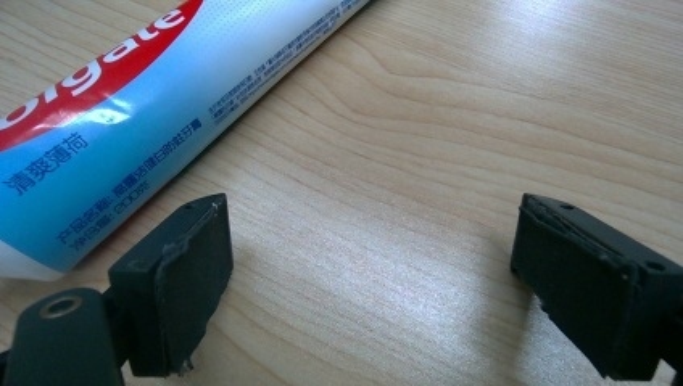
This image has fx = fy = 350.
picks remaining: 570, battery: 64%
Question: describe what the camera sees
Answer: A blue, white and red tube with Chinese text lies on a light wood-grain surface, with two black gripper fingers at the bottom left and right.

Question: Along the viewing direction, how far away is the point at (356, 349)? Give it in cm. A rough figure will do.
Answer: The point at (356, 349) sits 9 centimeters from the camera.

Question: Which is at a greater distance from the camera, the point at (459, 123) or the point at (174, 142)?
Answer: Out of the point at (459, 123) and the point at (174, 142), the one further from the camera is the point at (459, 123).

Question: How far is it from the toothpaste tube seen at (121, 135) over to the point at (595, 164)? Give it in cm. A rough figure will do.
Answer: Measured point to point, the toothpaste tube seen at (121, 135) and the point at (595, 164) are 15 centimeters apart.

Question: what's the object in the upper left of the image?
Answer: It's a Colgate toothpaste tube.

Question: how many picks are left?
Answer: 570 picks

Question: Which has the lower depth value, the toothpaste tube seen at (121, 135) or the point at (595, 164)?
Answer: Between the toothpaste tube seen at (121, 135) and the point at (595, 164), the lens is nearest to the toothpaste tube seen at (121, 135).

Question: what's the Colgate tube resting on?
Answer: It's on a light wood-grain surface.

